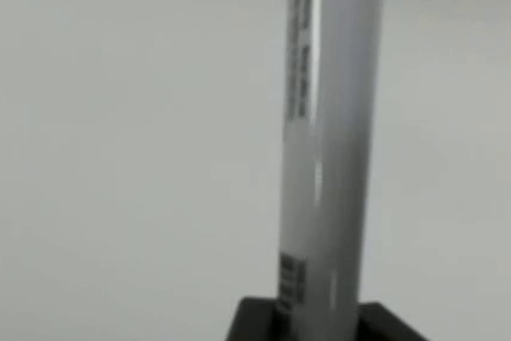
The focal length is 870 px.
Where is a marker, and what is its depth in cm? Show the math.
Position in the image: (320, 215)
Endpoints: (283, 133), (370, 137)
Span in the image = sqrt((370 - 283)^2 + (137 - 133)^2) = 87 px
Physical span: about 1.4 cm
Depth = focal length * physical span / span in the image = 870 * 1.4 / 87 = 14.0 cm
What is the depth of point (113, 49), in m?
0.39
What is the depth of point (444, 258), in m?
0.45
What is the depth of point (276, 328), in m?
0.16
